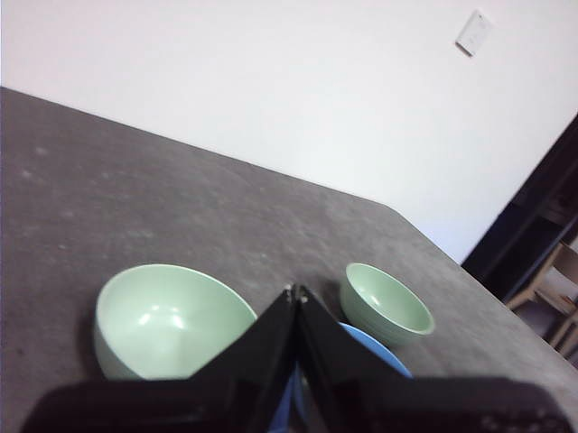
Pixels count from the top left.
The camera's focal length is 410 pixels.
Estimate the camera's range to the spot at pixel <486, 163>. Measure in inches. 52 inches
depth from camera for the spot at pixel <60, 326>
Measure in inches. 13 inches
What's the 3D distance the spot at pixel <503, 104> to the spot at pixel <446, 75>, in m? 0.26 metres
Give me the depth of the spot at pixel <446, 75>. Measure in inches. 41 inches
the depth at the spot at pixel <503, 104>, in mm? 1195 millimetres
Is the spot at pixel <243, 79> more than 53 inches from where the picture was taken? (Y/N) N
